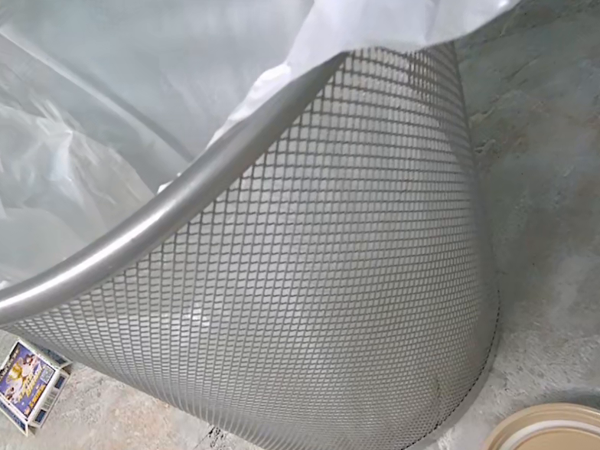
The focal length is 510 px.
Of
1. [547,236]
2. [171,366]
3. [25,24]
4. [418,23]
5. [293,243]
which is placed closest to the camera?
[418,23]

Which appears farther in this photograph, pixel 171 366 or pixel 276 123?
pixel 171 366

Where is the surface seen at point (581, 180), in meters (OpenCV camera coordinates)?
(0.179, -0.025, 0.405)

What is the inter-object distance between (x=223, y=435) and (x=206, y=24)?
0.280 metres

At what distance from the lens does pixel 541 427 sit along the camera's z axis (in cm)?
32.0

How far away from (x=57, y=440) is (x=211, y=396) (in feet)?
1.118

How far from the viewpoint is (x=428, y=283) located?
0.748ft

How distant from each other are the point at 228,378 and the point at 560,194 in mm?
294

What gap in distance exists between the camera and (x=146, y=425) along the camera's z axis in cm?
42.3

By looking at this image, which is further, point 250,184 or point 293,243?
point 293,243

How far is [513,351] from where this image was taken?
0.357 meters

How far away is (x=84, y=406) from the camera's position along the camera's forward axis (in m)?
0.460

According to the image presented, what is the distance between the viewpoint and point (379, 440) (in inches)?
11.83

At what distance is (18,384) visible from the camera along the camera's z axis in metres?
0.501

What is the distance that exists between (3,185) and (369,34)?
20.7cm

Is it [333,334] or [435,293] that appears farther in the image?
[435,293]

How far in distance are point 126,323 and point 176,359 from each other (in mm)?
30

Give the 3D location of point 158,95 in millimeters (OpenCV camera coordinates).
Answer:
(-100, -85, 356)

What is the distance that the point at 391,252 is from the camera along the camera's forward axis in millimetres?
195

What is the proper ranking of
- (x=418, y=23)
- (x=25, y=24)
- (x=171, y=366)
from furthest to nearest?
1. (x=25, y=24)
2. (x=171, y=366)
3. (x=418, y=23)

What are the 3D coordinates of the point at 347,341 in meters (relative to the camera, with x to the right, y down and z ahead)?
(0.017, 0.043, 0.209)

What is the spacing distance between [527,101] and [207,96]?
24.8cm

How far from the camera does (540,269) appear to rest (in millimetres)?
380
